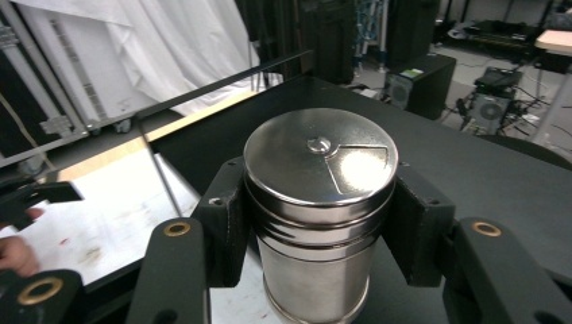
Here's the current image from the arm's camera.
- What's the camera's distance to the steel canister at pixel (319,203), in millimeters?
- The depth is 66 mm.
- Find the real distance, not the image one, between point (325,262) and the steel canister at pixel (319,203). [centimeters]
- It comes to 1.9 cm.
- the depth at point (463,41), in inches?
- Close to 100.6 in.
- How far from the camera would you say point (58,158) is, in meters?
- I'd say 1.635 m.
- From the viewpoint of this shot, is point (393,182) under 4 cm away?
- no
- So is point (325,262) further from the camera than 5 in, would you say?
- no
